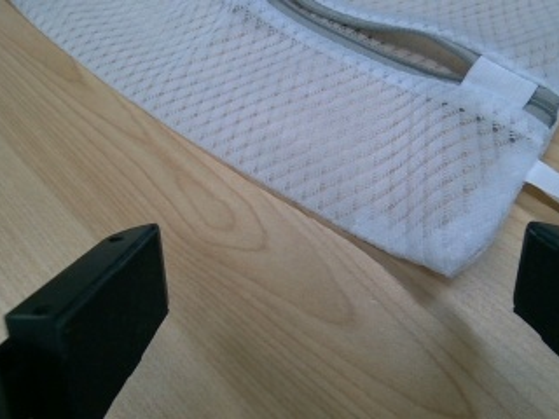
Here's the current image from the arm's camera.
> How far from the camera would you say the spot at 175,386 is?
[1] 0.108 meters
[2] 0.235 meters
1
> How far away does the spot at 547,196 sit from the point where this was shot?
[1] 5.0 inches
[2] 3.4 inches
1
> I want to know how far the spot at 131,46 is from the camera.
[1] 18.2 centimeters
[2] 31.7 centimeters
1
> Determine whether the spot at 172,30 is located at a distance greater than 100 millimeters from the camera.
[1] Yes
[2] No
1
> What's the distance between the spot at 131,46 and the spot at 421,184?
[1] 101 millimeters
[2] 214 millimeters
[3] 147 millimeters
3
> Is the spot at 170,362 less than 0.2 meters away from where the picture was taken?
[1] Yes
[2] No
1
